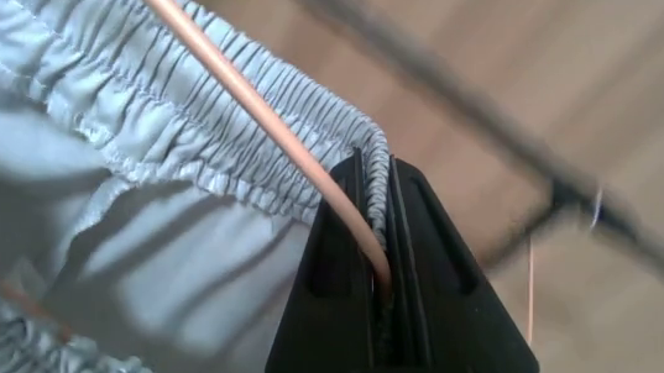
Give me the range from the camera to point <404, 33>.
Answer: The distance from the camera to point <404, 33> is 60.7 centimetres.
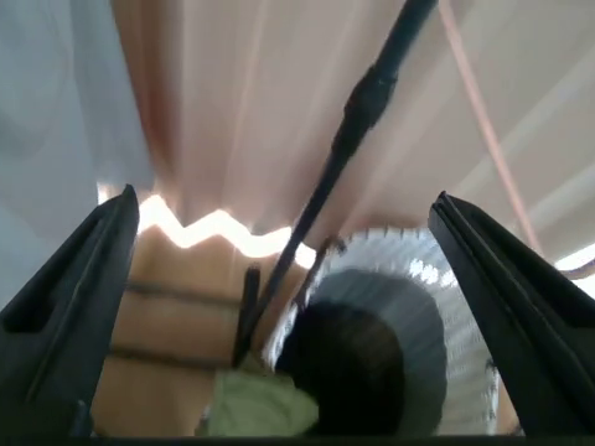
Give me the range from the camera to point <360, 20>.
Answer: The distance from the camera to point <360, 20> is 57.1 centimetres.
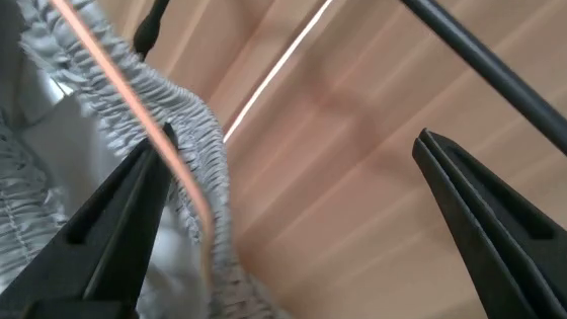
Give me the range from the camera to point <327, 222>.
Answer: The distance from the camera to point <327, 222> is 81.2 centimetres.
